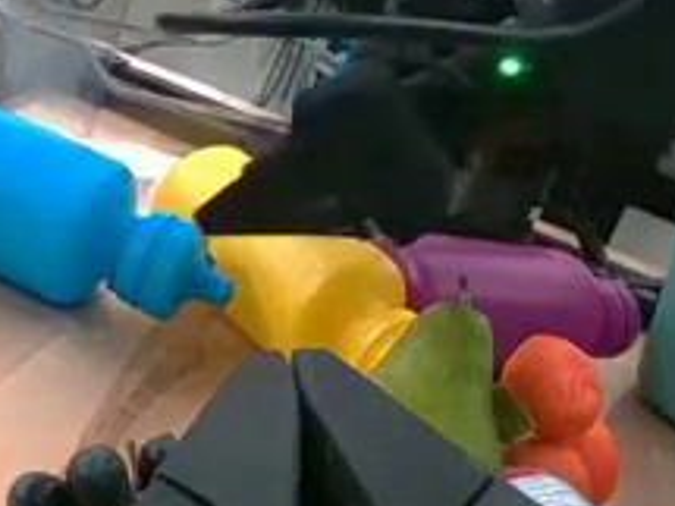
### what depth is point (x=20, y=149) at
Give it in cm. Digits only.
45.5

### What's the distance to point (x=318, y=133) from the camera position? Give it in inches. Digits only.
14.3

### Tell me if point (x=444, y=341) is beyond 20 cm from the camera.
yes

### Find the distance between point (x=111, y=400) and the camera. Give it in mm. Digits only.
426

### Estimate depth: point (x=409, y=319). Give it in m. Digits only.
0.477

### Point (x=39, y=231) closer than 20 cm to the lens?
no

